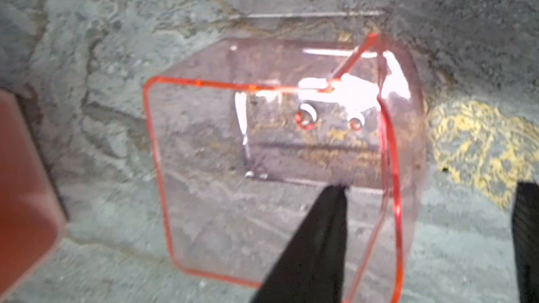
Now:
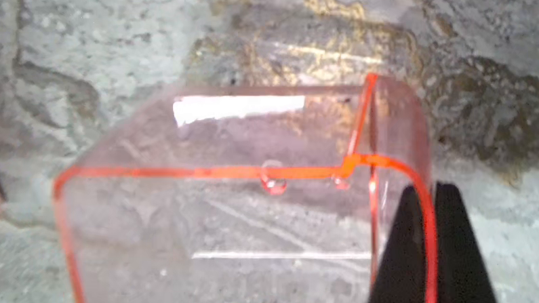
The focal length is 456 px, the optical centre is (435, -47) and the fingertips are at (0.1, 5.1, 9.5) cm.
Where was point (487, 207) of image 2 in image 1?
[484, 226]
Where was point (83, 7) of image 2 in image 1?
[144, 57]
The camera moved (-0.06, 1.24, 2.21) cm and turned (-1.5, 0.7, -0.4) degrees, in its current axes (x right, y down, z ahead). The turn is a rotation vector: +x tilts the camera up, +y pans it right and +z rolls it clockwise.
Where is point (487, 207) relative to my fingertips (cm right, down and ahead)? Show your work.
In image 1: (484, 226)
Lens distortion: small
With the camera's turn undone = (484, 226) rotated by (1.5, -0.7, 0.4) degrees = (476, 210)
Disparity in x = 476 - 487 = -11 px
Pixels from centre = 476 - 435 = 41 px
Depth = (focal length × move right - pixels from centre × move ahead) / disparity = (456 × (-0.06) - 41 × 2.21) / (-11) = (-27.36 - 90.61) / (-11) = -117.97 / (-11) = 10.7 cm
Right of the camera ≈ 1.2 cm
Down from the camera ≈ 5.6 cm
From the fingertips = (right, down, depth) - fingertips = (1.2, 5.6, 10.7) - (0.1, 5.1, 9.5) = (1.1, 0.5, 1.2) cm
Between the fingers? maybe
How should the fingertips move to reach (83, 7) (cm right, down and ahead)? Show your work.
In image 1: (144, 57)
Lens distortion: small
With the camera's turn undone = (144, 57) rotated by (1.5, -0.7, 0.4) degrees = (137, 43)
Disparity in x = 137 - 83 = 54 px
Pixels from centre = 137 - 435 = -298 px
Depth = (focal length × move right - pixels from centre × move ahead) / disparity = (456 × (-0.06) - (-298) × 2.21) / 54 = (-27.36 - (-658.58)) / 54 = 631.22 / 54 = 11.7 cm
Right of the camera = (x - centre x) × depth / focal length = (83 - 435) × 11.7 / 456 = -9.0 cm
Down from the camera = (y - centre y) × depth / focal length = (7 - (-47)) × 11.7 / 456 = 1.4 cm
From the fingertips = (right, down, depth) - fingertips = (-9.0, 1.4, 11.7) - (0.1, 5.1, 9.5) = (-9.1, -3.7, 2.2) cm
Between the fingers? no
